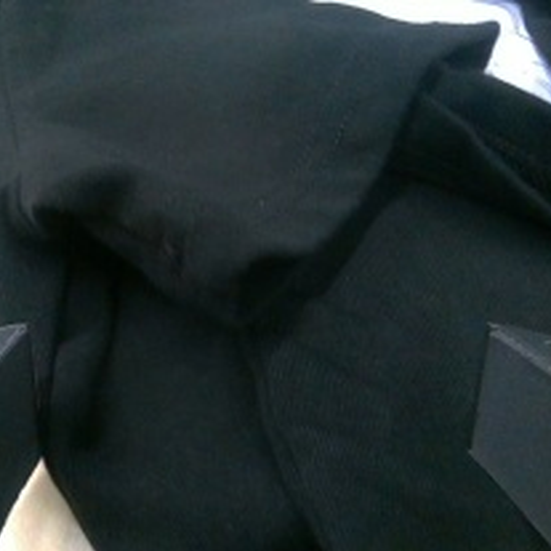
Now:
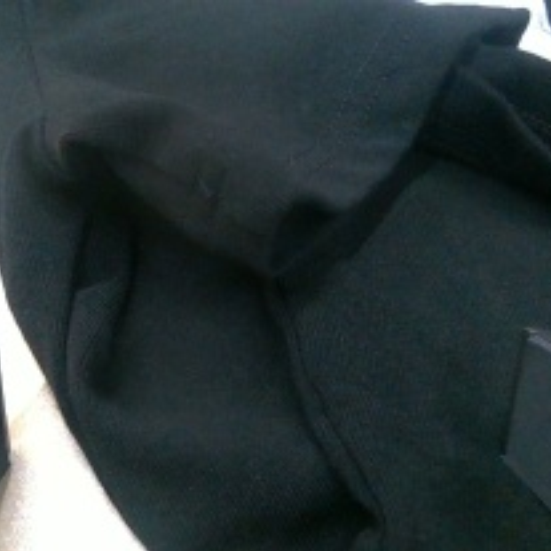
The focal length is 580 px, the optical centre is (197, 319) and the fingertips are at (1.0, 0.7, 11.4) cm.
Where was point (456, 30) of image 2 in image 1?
[417, 58]
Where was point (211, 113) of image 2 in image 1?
[177, 167]
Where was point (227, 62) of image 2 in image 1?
[199, 100]
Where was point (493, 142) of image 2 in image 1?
[460, 164]
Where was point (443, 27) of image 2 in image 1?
[404, 56]
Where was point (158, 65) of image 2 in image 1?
[131, 108]
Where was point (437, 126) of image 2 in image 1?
[404, 152]
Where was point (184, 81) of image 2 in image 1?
[157, 123]
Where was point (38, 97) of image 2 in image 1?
[14, 154]
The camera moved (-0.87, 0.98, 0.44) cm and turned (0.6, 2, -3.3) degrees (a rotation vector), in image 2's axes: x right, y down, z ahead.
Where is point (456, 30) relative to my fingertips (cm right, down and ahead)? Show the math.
In image 1: (417, 58)
Lens distortion: small
Corrected for the turn = (417, 58) rotated by (-0.6, -2, 3.3) degrees = (407, 81)
Shift in y = 81 - 30 = 51 px
Pixels from centre = 81 - 319 = -238 px
Depth = (focal length * move down - pixels from centre * move ahead) / shift = (580 * 0.98 - (-238) * 0.44) / 51 = (568.4 - (-104.72)) / 51 = 673.12 / 51 = 13.2 cm
Right of the camera ≈ 6.0 cm
Down from the camera ≈ -6.7 cm
Offset = (right, down, depth) - fingertips = (6.0, -6.7, 13.2) - (1.0, 0.7, 11.4) = (5.0, -7.4, 1.8) cm
Would closing now pinch that exact spot? no
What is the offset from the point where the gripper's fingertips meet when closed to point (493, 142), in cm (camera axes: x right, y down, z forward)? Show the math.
In image 1: (460, 164)
Lens distortion: small
Corrected for the turn = (460, 164) rotated by (-0.6, -2, 3.3) degrees = (443, 187)
Shift in x = 443 - 493 = -50 px
Pixels from centre = 443 - 197 = 246 px
Depth = (focal length * move right - pixels from centre * move ahead) / shift = (580 * (-0.87) - 246 * 0.44) / (-50) = (-504.6 - 108.24) / (-50) = -612.84 / (-50) = 12.3 cm
Right of the camera = (x - centre x) * depth / focal length = (493 - 197) * 12.3 / 580 = 6.3 cm
Down from the camera = (y - centre y) * depth / focal length = (142 - 319) * 12.3 / 580 = -3.8 cm
Offset = (right, down, depth) - fingertips = (6.3, -3.8, 12.3) - (1.0, 0.7, 11.4) = (5.3, -4.5, 0.9) cm
Would closing now pinch that exact spot? no
